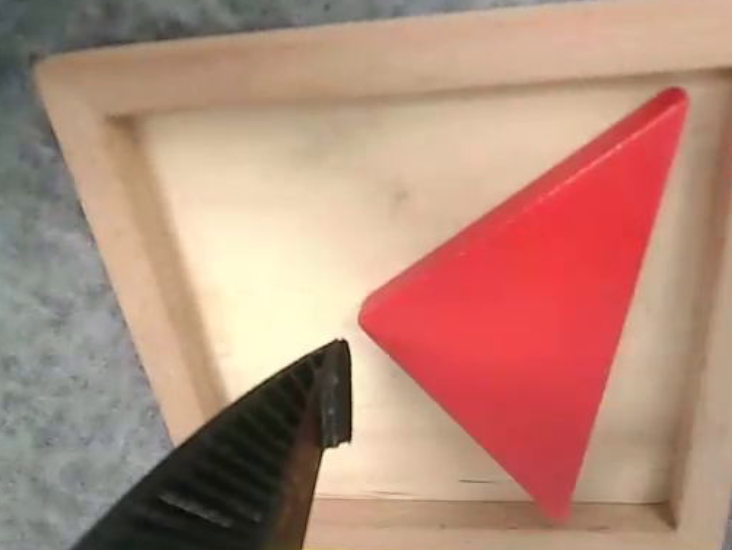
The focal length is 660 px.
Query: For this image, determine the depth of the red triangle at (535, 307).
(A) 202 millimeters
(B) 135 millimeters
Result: B
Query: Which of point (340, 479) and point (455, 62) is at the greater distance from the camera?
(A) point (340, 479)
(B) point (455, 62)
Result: A
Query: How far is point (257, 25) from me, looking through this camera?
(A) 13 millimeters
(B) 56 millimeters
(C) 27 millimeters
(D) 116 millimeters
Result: D
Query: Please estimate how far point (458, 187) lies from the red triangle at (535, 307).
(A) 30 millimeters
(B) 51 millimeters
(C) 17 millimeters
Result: A
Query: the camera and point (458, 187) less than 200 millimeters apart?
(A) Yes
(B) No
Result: A
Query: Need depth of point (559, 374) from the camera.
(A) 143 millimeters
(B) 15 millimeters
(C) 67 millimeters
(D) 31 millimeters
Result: A
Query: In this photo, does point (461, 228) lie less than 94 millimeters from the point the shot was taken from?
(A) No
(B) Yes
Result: A
